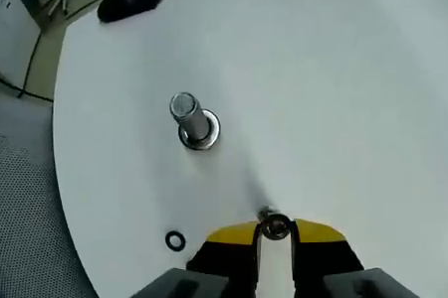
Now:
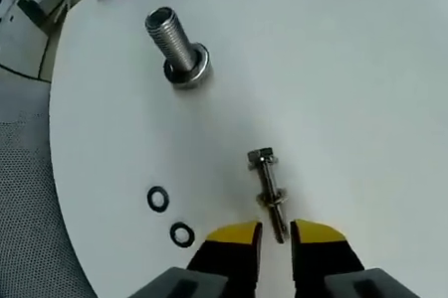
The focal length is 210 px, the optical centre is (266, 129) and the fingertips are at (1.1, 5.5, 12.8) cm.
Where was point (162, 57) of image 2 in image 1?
[177, 125]
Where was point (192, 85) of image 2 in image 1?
[202, 149]
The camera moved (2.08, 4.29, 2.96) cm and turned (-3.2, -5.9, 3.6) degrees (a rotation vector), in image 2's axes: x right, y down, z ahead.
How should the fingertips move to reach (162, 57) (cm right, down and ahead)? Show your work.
In image 1: (177, 125)
Lens distortion: too large to triangulate
Depth by eye: about 16.3 cm
Right of the camera: about -9.3 cm
Down from the camera: about -6.5 cm
From the fingertips = (right, down, depth) - fingertips = (-9.3, -6.5, 16.3) - (1.1, 5.5, 12.8) = (-10.4, -12.0, 3.5) cm
Would the fingertips close on that exact spot? no
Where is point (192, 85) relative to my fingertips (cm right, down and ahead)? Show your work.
In image 1: (202, 149)
Lens distortion: small
With the camera's turn undone = (202, 149) rotated by (3.2, 5.9, -3.6) degrees = (226, 140)
Parallax in y = 140 - 85 = 55 px
Pixels from centre = 140 - 129 = 11 px
Depth = (focal length * move down - pixels from centre * move ahead) / parallax = (210 * 4.29 - 11 * 2.96) / 55 = (900.9 - 32.56) / 55 = 868.34 / 55 = 15.8 cm
Right of the camera: about -6.0 cm
Down from the camera: about -3.5 cm
From the fingertips = (right, down, depth) - fingertips = (-6.0, -3.5, 15.8) - (1.1, 5.5, 12.8) = (-7.1, -9.0, 3.0) cm
Would the fingertips close on that exact spot? no
